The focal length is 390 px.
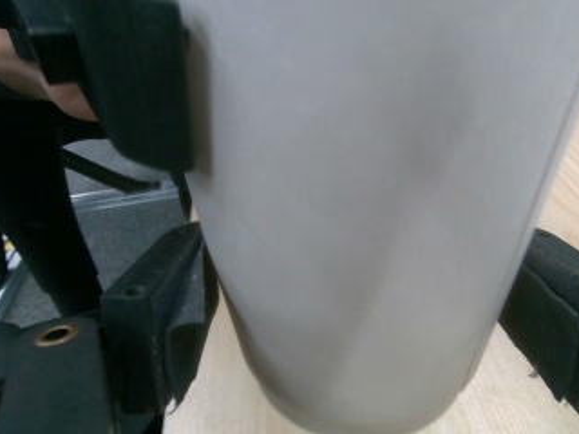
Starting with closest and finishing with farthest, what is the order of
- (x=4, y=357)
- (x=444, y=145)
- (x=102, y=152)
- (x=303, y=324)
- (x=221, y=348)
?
1. (x=444, y=145)
2. (x=303, y=324)
3. (x=221, y=348)
4. (x=4, y=357)
5. (x=102, y=152)

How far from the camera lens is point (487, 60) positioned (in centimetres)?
4.1

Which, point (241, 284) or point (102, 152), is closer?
point (241, 284)

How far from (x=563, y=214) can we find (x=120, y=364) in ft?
0.899

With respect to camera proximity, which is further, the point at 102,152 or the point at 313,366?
the point at 102,152

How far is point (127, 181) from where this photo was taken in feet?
4.325

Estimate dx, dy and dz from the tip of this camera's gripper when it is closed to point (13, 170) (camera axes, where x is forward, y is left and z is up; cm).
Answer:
(23.4, 24.8, 4.5)

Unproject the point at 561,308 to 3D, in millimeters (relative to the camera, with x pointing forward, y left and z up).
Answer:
(70, -51, -17)

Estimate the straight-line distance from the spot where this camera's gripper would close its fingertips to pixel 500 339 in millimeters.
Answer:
134

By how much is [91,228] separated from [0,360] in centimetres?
104.6

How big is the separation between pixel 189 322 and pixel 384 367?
3.6 centimetres

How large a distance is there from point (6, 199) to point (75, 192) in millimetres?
1119

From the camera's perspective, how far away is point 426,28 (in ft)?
0.127

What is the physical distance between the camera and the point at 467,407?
17.2 cm

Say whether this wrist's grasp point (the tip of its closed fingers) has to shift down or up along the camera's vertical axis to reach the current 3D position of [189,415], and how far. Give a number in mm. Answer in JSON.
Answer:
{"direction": "down", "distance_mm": 87}

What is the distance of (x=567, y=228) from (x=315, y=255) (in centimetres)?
24.7

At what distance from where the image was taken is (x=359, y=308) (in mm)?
62

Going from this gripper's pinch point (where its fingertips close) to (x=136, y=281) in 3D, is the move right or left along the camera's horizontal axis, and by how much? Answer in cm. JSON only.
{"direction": "left", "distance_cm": 4.3}

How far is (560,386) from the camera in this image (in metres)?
0.071

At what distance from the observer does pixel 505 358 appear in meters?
0.185

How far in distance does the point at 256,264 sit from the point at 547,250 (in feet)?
0.195

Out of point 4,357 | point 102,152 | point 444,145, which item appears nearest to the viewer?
point 444,145

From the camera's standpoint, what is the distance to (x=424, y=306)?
0.203ft

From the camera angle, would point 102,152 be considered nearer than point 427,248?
No

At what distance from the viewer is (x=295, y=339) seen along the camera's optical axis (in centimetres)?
7.0

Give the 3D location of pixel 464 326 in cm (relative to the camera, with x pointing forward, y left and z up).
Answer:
(6.7, -3.1, -1.9)

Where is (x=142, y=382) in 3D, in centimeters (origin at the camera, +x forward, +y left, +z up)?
(6.8, 2.5, -2.8)
